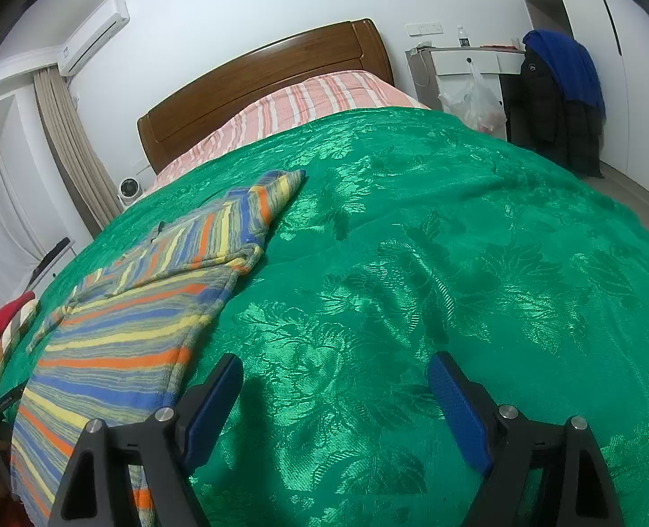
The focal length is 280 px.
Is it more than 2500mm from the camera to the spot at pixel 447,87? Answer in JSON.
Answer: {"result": false}
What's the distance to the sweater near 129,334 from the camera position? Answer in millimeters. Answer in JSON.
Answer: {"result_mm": 173}
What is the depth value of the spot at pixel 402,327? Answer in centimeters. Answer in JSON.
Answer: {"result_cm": 11.7}
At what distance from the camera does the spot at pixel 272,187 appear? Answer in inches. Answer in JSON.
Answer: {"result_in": 12.5}
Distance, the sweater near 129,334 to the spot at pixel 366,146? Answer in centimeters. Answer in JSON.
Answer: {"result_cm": 34.2}
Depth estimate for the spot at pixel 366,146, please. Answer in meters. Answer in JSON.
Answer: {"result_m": 0.342}
